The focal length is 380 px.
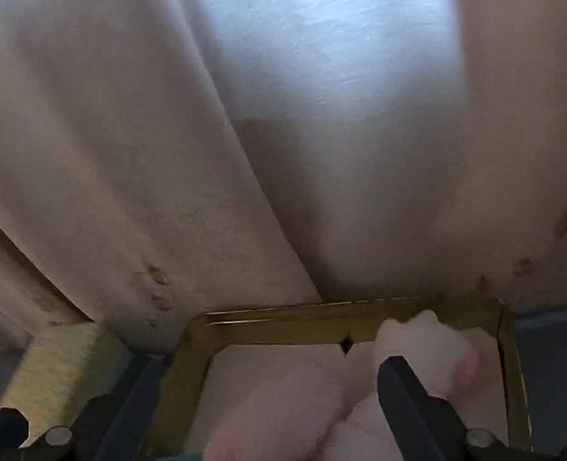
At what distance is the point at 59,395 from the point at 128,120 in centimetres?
20.7

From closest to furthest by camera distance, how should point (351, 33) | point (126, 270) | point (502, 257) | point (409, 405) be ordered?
point (409, 405) → point (351, 33) → point (502, 257) → point (126, 270)

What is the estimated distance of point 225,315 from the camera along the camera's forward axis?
9.52 inches

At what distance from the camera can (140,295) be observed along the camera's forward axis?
0.250 metres

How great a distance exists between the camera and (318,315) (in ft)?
0.753

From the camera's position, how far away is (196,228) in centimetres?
19.1

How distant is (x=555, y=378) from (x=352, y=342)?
14.1cm

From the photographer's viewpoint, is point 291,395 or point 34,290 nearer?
point 291,395

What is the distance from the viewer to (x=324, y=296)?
0.230 metres

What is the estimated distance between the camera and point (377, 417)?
151mm

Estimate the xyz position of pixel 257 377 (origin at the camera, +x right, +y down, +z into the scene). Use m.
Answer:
(-0.017, 0.099, 0.238)

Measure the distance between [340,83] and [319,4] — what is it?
33 millimetres

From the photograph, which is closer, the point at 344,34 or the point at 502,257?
the point at 344,34

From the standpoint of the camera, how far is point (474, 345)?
0.176 m

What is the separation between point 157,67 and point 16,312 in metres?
0.299

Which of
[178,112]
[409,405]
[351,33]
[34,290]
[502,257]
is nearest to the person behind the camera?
[409,405]

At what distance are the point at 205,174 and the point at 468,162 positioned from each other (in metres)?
0.118

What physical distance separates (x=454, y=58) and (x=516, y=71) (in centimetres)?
2.5

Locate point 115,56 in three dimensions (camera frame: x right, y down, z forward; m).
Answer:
(-0.065, -0.070, 0.126)

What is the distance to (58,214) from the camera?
19.8cm

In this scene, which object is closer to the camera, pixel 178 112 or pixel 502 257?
pixel 178 112

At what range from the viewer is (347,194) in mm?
174

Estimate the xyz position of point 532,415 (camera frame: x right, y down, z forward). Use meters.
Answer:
(0.148, 0.103, 0.163)
